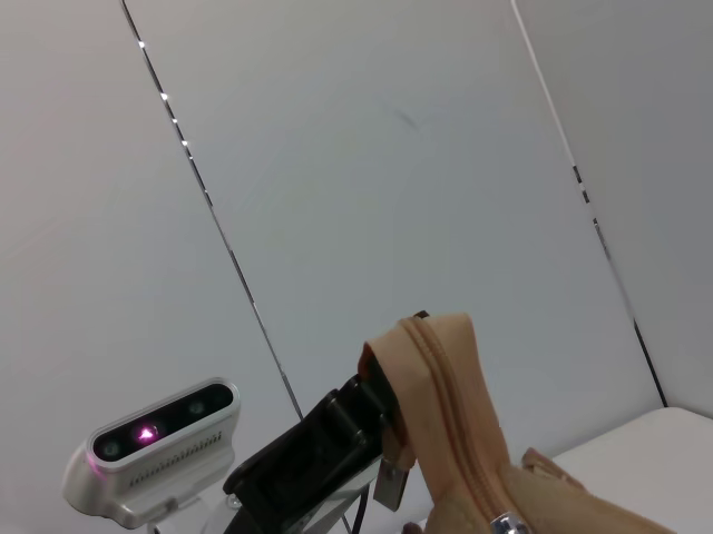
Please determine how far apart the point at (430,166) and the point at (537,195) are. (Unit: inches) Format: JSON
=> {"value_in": 5.2}
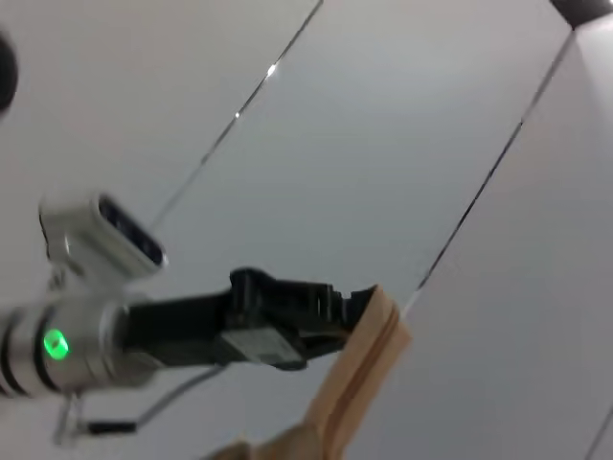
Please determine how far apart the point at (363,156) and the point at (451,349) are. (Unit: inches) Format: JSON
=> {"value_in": 12.5}
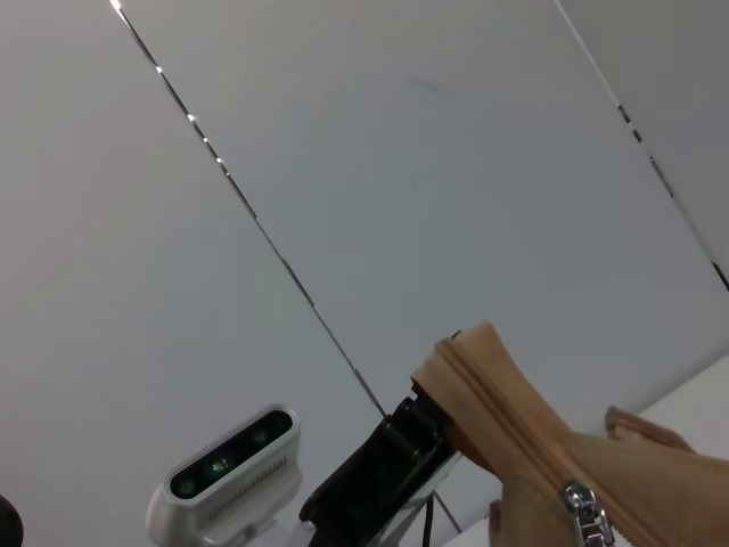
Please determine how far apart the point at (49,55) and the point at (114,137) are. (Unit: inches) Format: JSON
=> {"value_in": 3.9}
